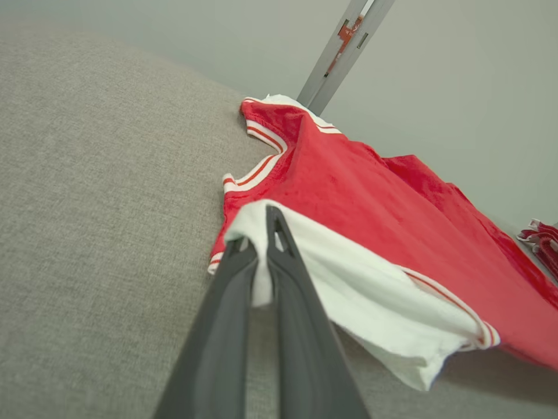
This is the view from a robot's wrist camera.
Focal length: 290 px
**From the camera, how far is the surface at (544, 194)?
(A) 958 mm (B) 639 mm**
A

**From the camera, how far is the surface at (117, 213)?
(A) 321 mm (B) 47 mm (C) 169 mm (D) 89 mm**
C

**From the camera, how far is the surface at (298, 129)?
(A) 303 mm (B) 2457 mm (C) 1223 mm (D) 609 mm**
A

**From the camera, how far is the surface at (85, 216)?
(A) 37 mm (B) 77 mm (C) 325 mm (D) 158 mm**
D

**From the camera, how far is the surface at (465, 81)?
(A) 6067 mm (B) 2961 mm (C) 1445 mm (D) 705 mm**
D

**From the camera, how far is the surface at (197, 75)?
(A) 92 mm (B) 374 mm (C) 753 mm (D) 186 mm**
B

